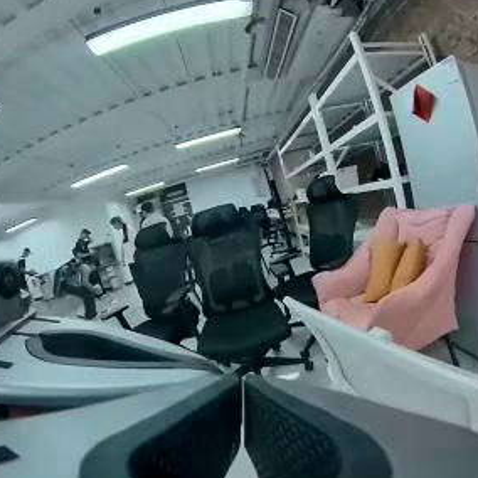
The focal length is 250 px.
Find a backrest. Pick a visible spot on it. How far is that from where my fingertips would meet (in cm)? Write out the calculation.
Where the fingertips would meet: at (230, 371), depth ≈ 10.7 cm
Backrest: at (224, 246), depth ≈ 165.0 cm
Ahead = object depth − fingertip depth = 165.0 − 10.7 = 154.3 cm
Right of the fingertips ≈ -13.5 cm
Down from the fingertips ≈ -8.9 cm
Total distance = √(ahead² + right² + down²) = √(154.3² + (-13.5)² + (-8.9)²) = 155.1 cm
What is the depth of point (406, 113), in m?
1.156
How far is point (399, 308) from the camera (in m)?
0.901
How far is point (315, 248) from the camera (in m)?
1.957
